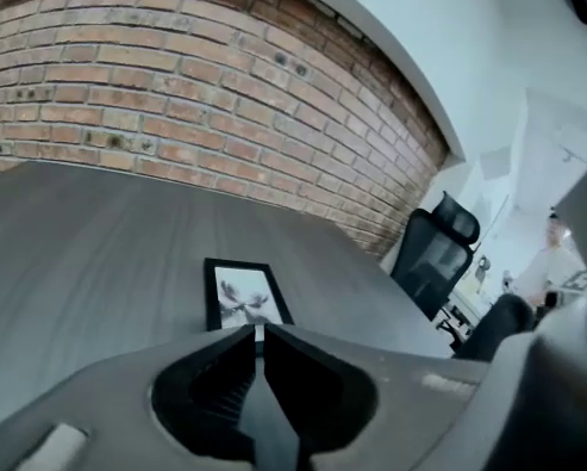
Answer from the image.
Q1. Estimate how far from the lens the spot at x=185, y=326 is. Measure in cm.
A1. Maybe 16.9 cm.

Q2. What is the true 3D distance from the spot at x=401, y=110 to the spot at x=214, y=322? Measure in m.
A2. They're about 1.003 m apart.

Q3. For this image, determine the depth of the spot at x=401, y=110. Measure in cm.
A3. Maybe 66.9 cm.

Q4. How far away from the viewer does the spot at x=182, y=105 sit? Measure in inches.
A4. Approximately 14.6 in.

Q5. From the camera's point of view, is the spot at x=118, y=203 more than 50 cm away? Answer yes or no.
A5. No.

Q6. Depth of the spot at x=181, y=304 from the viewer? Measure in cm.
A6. 18.8 cm.

